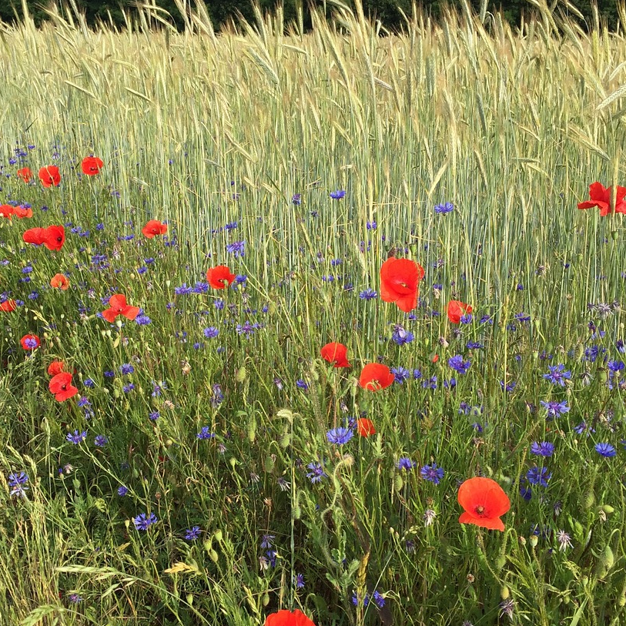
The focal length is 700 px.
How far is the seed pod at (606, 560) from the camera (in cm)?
95.8
